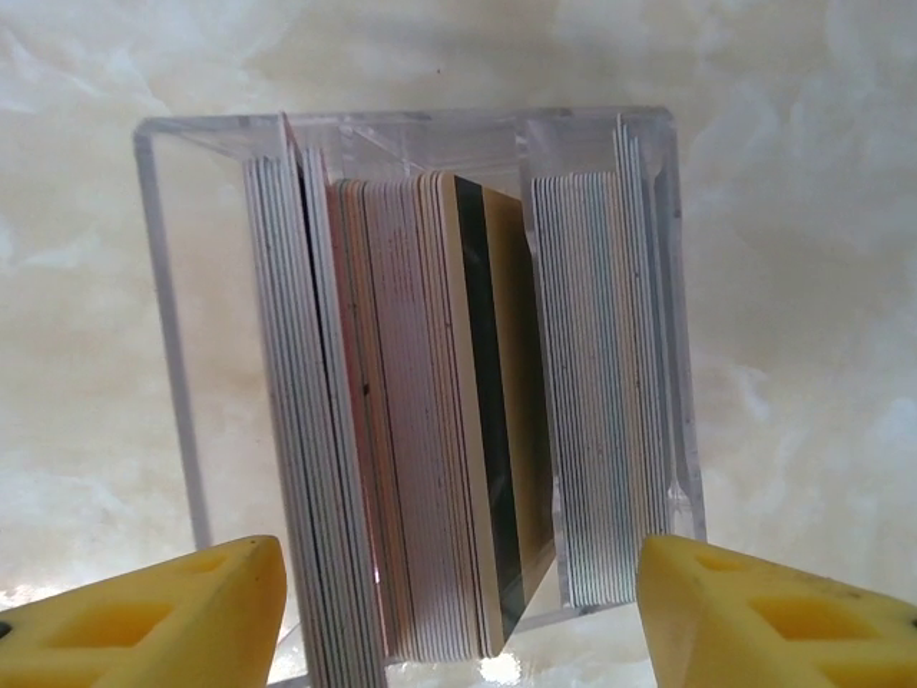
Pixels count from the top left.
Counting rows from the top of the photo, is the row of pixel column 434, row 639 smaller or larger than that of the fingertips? larger
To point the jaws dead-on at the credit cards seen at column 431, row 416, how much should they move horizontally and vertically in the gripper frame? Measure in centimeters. left by 0.5, then up by 2.2
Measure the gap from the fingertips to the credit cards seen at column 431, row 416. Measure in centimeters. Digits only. 2.5
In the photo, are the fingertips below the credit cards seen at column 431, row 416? yes
